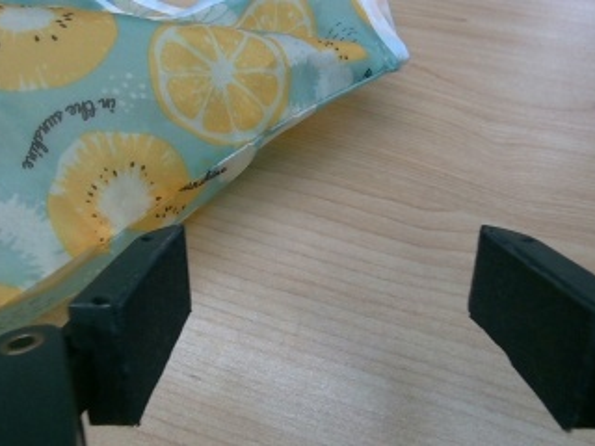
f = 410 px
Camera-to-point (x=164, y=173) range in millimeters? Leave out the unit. 150
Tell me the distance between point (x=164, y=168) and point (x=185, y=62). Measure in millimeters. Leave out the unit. 40
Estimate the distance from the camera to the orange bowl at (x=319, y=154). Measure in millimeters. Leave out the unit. Not in view
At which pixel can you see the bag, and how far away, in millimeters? (x=69, y=140), 142 mm
